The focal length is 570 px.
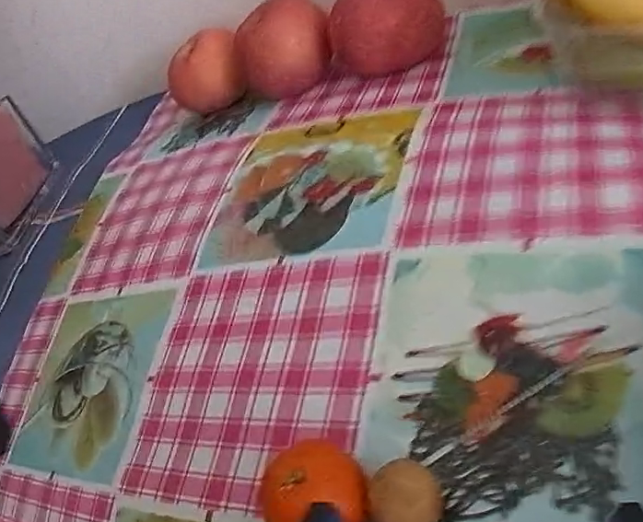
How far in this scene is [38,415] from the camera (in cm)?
31.3

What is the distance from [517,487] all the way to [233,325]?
157 millimetres

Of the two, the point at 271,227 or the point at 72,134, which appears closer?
the point at 271,227

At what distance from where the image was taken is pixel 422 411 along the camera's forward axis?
20.1 cm

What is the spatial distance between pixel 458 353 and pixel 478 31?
0.263 m

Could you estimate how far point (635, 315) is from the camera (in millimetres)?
184

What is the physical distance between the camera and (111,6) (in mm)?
491

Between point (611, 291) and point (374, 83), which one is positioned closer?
point (611, 291)

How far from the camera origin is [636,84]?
0.251 meters

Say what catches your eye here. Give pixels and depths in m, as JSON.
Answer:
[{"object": "bench", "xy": [529, 179], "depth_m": 0.245}]

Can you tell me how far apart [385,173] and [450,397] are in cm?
13.4

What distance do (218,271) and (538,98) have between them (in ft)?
0.647

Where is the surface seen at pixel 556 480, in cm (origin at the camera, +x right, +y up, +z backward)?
(7.5, -7.1, -16.2)

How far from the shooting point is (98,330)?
33.0 centimetres

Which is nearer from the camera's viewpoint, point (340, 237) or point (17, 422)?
point (340, 237)

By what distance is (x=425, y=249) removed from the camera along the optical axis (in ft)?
0.805

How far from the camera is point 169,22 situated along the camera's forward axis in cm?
48.9

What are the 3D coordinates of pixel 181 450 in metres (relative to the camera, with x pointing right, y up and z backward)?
(-0.066, -0.082, -0.242)
